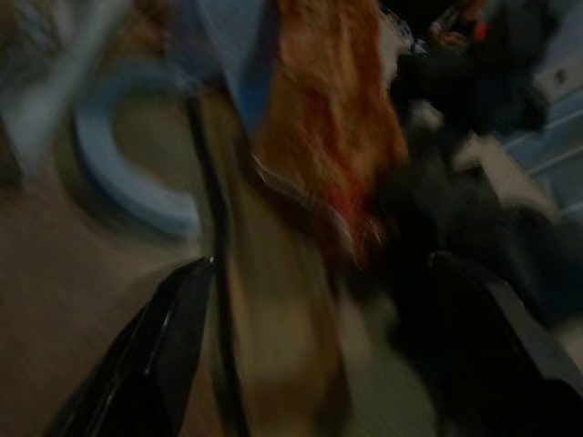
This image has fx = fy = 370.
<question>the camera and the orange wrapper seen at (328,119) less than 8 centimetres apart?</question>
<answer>no</answer>
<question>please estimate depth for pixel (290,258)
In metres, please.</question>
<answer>About 0.130 metres from the camera.</answer>
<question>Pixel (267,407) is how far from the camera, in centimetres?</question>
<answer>I'd say 9.9 centimetres.</answer>
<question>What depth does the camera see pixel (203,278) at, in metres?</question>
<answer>0.105 metres or so.</answer>
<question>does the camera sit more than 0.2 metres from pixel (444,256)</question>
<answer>no</answer>
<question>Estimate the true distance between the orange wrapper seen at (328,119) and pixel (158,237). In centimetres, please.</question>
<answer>Around 7.8 centimetres.</answer>
